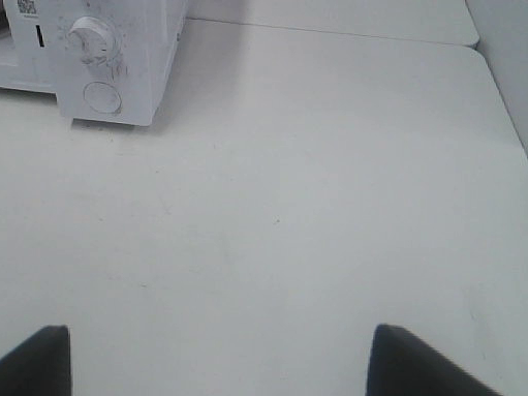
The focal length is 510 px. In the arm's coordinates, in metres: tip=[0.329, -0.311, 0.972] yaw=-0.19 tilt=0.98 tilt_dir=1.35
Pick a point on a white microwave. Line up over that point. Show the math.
White microwave: at (101, 54)
Spot straight below the gripper: below the image
Gap right in the image ≈ -0.088 m
Gap up in the image ≈ 0.330 m
Image right, in the arm's axes = (cos(yaw), sin(yaw)) = (cos(-0.19), sin(-0.19)) = (0.982, -0.189)
Image up, in the arm's axes = (-sin(yaw), cos(yaw)) = (0.189, 0.982)
Move = gap right × image right + gap up × image up = -0.088 × (0.982, -0.189) + 0.330 × (0.189, 0.982) = (-0.024, 0.341) m
Goal = tip + move = (0.329, -0.311) + (-0.024, 0.341) = (0.305, 0.030) m
Length of the move = √((-0.024)² + 0.341²) = 0.342 m
Lined up before the move (within 0.02 m)? 0.342 ≥ 0.02, so no
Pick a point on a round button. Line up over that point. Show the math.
Round button: at (101, 95)
Spot straight below the gripper: below the image
Gap right in the image ≈ -0.097 m
Gap up in the image ≈ 0.345 m
Image right, in the arm's axes = (cos(yaw), sin(yaw)) = (cos(-0.19), sin(-0.19)) = (0.982, -0.189)
Image up, in the arm's axes = (-sin(yaw), cos(yaw)) = (0.189, 0.982)
Move = gap right × image right + gap up × image up = -0.097 × (0.982, -0.189) + 0.345 × (0.189, 0.982) = (-0.030, 0.357) m
Goal = tip + move = (0.329, -0.311) + (-0.030, 0.357) = (0.299, 0.046) m
Length of the move = √((-0.030)² + 0.357²) = 0.358 m
Lined up before the move (within 0.02 m)? 0.358 ≥ 0.02, so no
